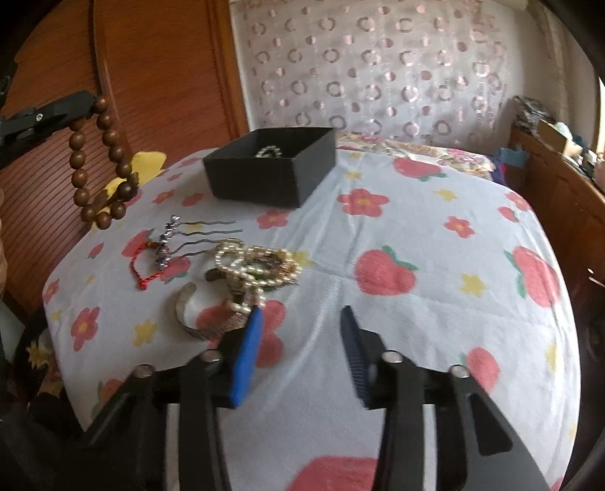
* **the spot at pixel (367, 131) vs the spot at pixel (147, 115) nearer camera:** The spot at pixel (147, 115)
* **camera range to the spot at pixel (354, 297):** 0.157 m
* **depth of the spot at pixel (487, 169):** 0.814 m
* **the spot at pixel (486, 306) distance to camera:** 0.132 m
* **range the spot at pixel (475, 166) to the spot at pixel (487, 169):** 0.072 m
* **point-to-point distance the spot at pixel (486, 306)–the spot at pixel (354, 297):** 0.107 m
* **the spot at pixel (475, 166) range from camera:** 0.842 m
